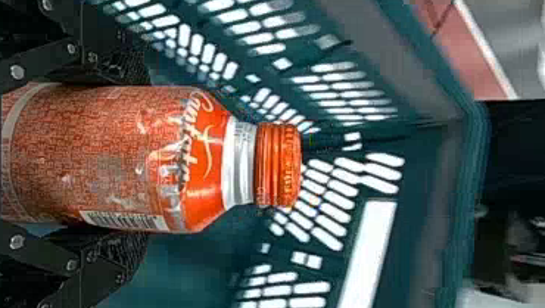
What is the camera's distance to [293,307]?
30.4 cm

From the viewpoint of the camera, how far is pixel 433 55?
0.733 feet

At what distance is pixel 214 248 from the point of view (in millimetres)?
367

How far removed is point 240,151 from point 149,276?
0.243 meters

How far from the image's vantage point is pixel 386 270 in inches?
9.98

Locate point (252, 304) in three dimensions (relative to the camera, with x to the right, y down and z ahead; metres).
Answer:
(-0.022, 0.164, 0.345)

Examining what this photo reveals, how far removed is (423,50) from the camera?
21.9 centimetres

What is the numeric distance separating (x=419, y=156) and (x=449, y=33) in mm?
3226

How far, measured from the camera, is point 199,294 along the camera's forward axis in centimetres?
35.1

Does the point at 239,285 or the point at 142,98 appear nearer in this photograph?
the point at 142,98

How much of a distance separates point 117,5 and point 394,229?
0.313 metres

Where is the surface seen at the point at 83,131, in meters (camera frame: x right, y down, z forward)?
(-0.083, -0.010, 0.138)

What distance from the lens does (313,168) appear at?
37.7cm

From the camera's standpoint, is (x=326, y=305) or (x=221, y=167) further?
(x=326, y=305)

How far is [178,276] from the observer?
340 mm

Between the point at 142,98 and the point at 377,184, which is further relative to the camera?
the point at 377,184
